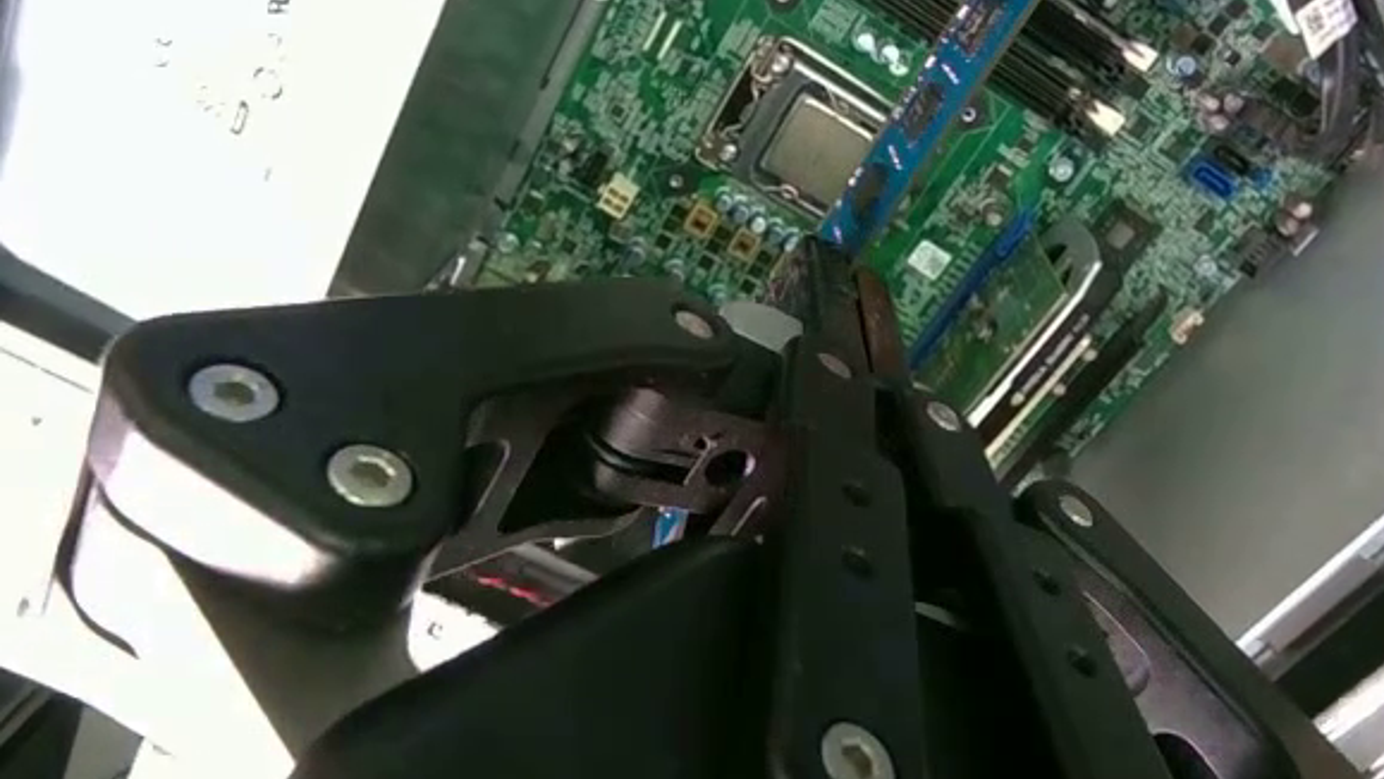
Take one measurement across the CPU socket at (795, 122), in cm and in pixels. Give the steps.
Actual size ≈ 4.9 cm
Edges: (758, 186), (830, 66)
Size in pixels = √((830 - 758)² + (186 - 66)²) = 140 px
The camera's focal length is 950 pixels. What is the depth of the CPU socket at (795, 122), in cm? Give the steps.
Distance = focal length · actual size / size in pixels = 950 · 4.9 / 140 = 33.2 cm
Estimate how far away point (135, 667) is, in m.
0.08
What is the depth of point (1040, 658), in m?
0.08
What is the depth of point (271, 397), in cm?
7.6
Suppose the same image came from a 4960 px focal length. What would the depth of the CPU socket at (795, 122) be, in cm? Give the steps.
Distance = focal length · actual size / size in pixels = 4960 · 4.9 / 140 = 173.6 cm
